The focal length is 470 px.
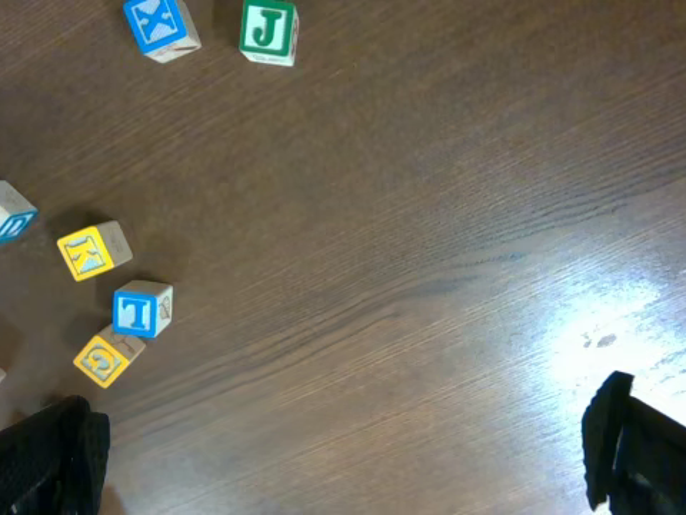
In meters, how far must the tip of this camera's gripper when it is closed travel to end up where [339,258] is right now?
0.241

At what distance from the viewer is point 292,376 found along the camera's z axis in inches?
13.90

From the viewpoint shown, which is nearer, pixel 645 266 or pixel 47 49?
pixel 47 49

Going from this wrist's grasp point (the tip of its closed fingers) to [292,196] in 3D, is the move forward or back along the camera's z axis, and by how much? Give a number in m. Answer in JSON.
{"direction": "forward", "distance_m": 0.229}

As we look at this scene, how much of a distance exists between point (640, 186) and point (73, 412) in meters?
0.358

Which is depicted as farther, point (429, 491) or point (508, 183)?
point (429, 491)

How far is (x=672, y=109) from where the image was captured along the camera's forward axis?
31.3 centimetres

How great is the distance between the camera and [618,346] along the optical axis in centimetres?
34.9

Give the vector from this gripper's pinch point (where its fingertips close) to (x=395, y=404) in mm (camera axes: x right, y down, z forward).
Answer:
(44, 78, 264)

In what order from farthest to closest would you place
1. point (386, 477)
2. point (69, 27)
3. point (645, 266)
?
point (386, 477), point (645, 266), point (69, 27)

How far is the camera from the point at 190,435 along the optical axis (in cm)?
36.4

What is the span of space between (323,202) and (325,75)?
8.4 cm

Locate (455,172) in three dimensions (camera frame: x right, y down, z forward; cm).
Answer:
(7.6, -5.8, 32.1)

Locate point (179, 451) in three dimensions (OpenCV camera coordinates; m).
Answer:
(-0.132, 0.156, 0.367)

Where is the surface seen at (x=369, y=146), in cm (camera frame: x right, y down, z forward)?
(1.8, -7.5, 31.7)

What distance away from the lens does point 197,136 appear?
315 mm

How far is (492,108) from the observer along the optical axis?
0.312 metres

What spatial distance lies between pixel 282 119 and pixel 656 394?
0.342 metres

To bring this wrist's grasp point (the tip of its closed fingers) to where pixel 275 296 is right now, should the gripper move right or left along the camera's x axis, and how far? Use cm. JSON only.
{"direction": "left", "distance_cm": 4.5}

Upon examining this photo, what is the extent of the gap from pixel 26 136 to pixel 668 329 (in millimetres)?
481

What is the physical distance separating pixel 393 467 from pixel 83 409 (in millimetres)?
330

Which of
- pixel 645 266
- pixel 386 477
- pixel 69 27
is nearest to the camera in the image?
pixel 69 27

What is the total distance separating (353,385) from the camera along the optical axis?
1.164 feet

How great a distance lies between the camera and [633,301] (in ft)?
1.120

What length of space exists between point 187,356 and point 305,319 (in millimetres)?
95

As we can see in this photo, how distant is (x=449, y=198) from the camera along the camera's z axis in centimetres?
32.5

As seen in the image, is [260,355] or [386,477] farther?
[386,477]
